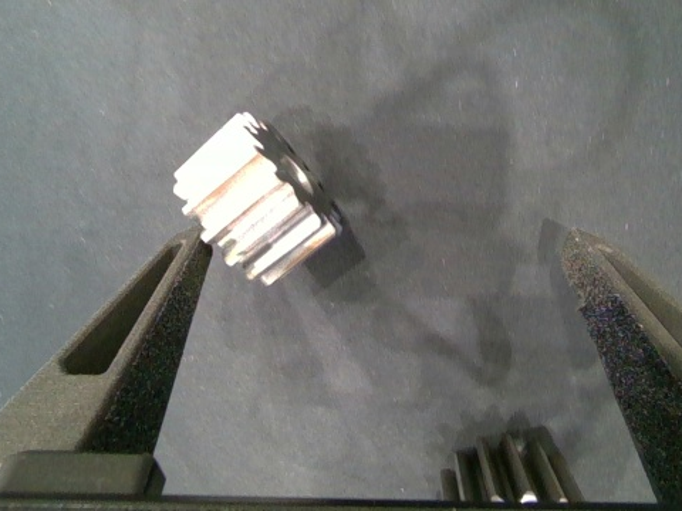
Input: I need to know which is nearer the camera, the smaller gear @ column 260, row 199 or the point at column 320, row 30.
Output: the smaller gear @ column 260, row 199
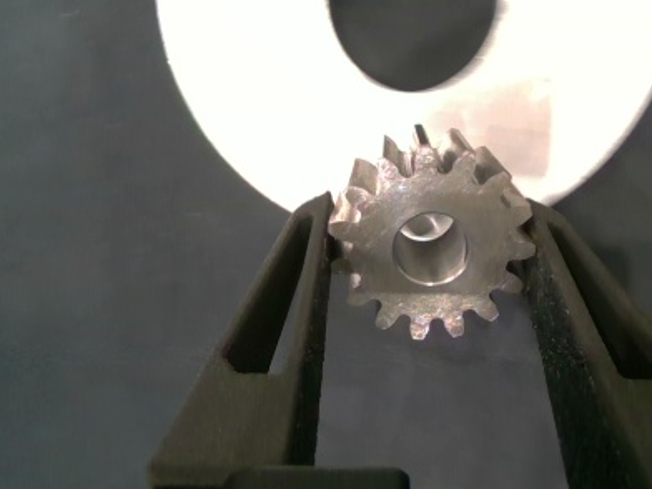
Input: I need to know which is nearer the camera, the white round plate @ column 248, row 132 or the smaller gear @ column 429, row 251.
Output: the smaller gear
